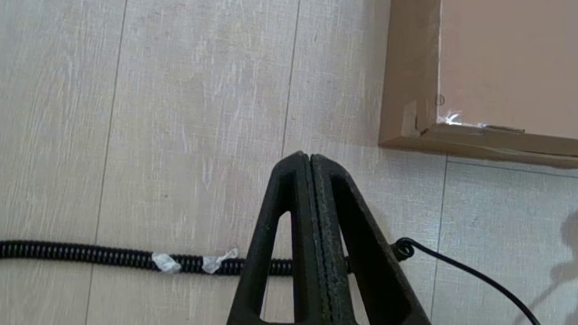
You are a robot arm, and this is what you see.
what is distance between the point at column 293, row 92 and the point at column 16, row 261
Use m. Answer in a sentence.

In the real scene, the point at column 293, row 92 and the point at column 16, row 261 are separated by 0.385 m, point to point.

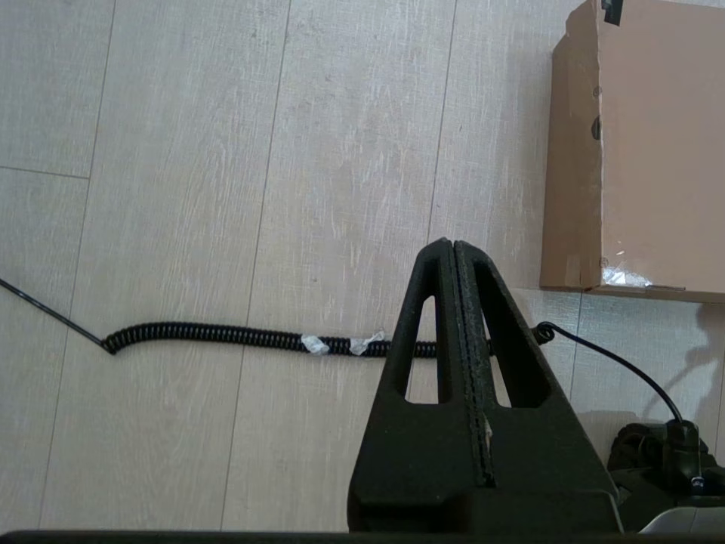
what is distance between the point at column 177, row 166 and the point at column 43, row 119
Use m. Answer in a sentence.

In the real scene, the point at column 177, row 166 and the point at column 43, row 119 are separated by 0.168 m, point to point.

